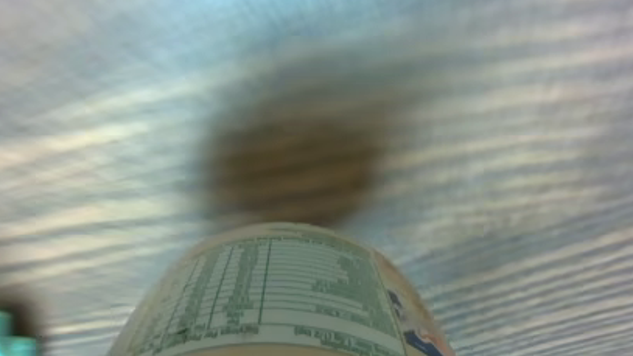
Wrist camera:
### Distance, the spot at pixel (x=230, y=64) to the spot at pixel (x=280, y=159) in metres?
Roughly 0.032 m in a straight line.

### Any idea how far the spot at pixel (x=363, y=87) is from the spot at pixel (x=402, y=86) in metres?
Estimated: 0.012 m.

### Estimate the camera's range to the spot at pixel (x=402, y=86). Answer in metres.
Looks like 0.155 m.

